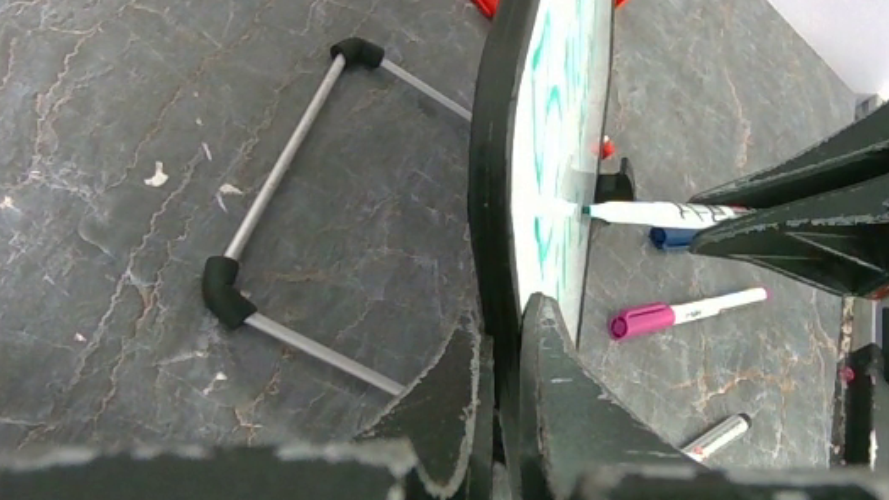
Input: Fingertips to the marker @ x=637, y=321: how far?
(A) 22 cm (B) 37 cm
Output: (A) 22 cm
